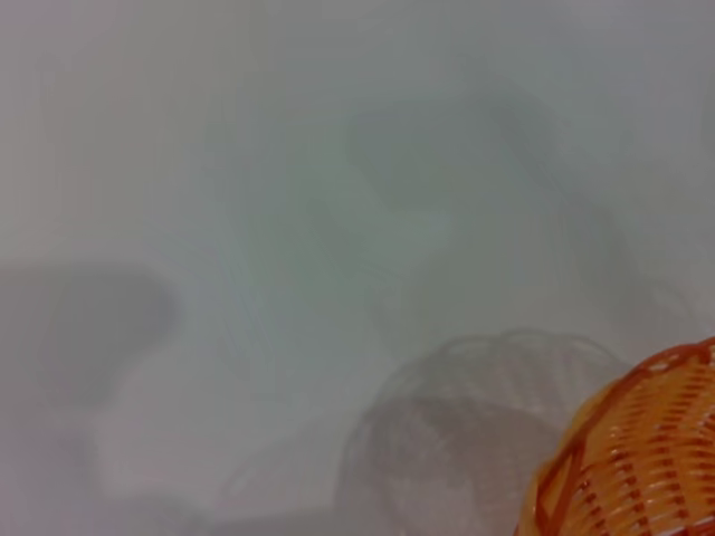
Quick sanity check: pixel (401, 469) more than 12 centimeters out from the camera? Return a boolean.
true

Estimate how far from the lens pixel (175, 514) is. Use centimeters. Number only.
22.8

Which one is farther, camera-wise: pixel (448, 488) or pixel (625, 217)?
pixel (625, 217)

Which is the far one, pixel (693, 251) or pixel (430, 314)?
pixel (693, 251)

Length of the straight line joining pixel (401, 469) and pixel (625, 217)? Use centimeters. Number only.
18.0

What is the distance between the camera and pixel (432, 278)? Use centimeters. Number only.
29.4

